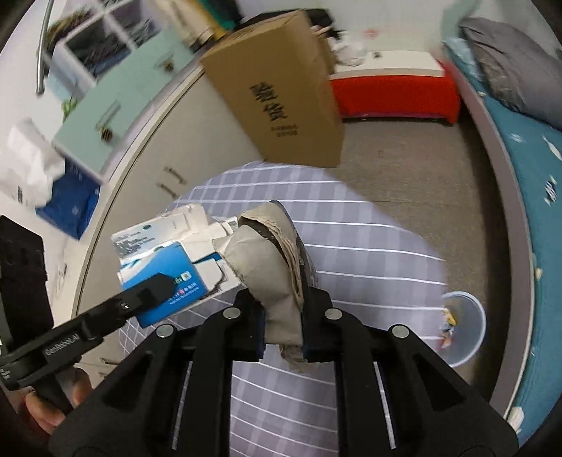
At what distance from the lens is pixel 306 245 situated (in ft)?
0.94

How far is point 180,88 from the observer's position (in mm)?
727

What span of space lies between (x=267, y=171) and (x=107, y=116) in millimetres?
690

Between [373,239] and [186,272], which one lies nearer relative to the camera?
[186,272]

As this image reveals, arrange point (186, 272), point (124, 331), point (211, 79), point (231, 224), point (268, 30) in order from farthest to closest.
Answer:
point (211, 79)
point (268, 30)
point (124, 331)
point (231, 224)
point (186, 272)

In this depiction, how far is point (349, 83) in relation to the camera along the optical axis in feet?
3.18

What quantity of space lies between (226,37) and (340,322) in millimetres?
1208

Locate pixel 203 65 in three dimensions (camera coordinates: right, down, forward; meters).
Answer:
(-0.339, -0.694, 0.707)

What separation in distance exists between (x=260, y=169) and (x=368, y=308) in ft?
0.95

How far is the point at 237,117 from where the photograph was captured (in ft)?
3.30

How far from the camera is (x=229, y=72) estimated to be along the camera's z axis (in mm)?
738

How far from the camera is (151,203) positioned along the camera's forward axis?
685 millimetres

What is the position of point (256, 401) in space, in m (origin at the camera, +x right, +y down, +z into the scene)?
(-0.033, 0.226, 0.219)

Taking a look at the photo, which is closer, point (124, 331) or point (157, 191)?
point (124, 331)

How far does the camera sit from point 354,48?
2.864 feet

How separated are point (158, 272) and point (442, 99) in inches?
56.10

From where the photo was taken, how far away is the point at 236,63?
26.83 inches

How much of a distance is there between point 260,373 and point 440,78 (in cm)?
141.9

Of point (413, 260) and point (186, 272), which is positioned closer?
point (186, 272)

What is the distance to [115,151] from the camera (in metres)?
0.60

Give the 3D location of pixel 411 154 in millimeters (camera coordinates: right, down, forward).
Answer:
(734, -404, 1023)

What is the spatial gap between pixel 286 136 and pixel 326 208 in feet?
2.90

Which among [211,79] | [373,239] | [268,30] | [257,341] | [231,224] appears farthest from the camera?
[211,79]
